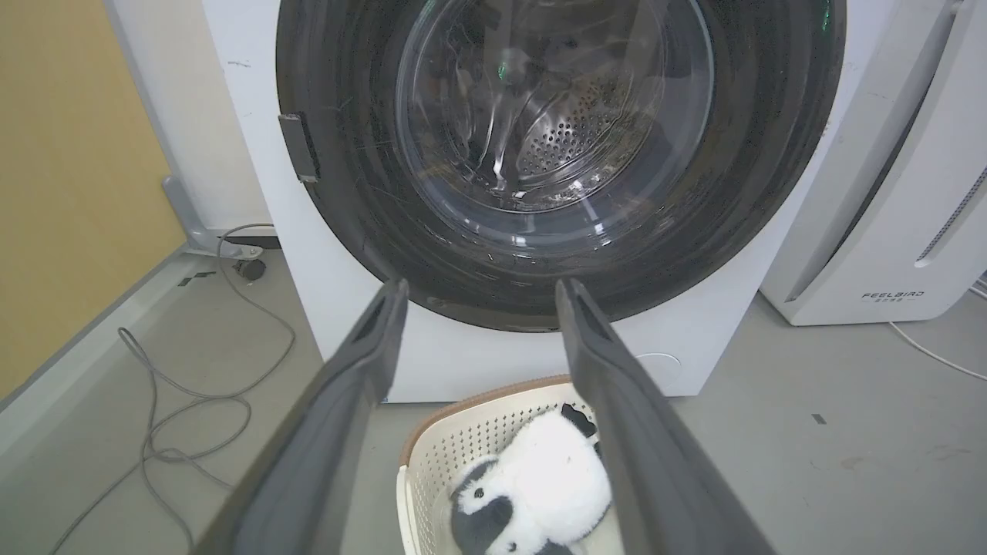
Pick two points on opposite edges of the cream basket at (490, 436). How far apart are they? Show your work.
Physical span: about 25.7 cm
Edge pixels: (398, 520), (556, 377)
Apparent span = sqrt((556 - 398)^2 + (520 - 377)^2) = 213 px
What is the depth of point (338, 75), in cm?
32.1
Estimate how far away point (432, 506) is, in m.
0.491
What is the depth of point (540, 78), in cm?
38.4
